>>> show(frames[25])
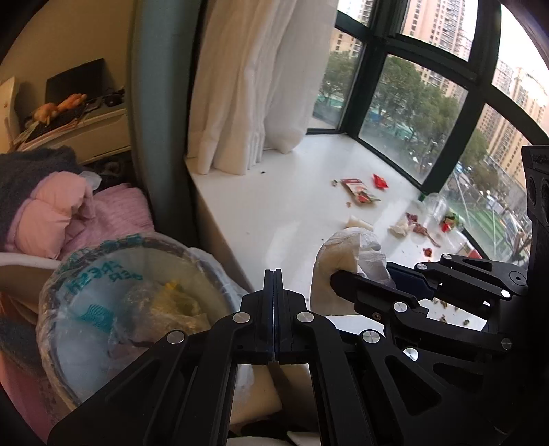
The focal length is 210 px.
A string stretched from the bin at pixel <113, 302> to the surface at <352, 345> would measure 33.1 centimeters.
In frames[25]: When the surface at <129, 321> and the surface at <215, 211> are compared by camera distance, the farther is the surface at <215, 211>.
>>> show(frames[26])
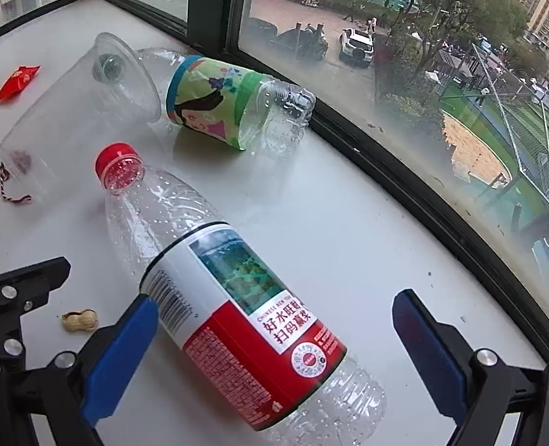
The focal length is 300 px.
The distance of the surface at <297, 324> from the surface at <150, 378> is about 10.2 centimeters.
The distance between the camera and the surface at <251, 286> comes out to 13.0 centimeters.
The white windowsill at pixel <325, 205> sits 23.9 centimeters from the camera.
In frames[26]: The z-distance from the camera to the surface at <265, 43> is 28.8 centimeters.
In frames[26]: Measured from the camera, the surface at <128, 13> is 40.1 centimeters away.
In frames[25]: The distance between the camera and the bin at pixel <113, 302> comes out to 23.8 centimeters.
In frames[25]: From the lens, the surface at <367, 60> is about 66.1 centimeters away.
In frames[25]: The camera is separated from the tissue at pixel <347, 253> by 11.5 centimeters.
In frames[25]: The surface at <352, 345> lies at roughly 6.8 centimeters from the camera.
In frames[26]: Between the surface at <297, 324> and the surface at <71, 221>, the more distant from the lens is the surface at <71, 221>.
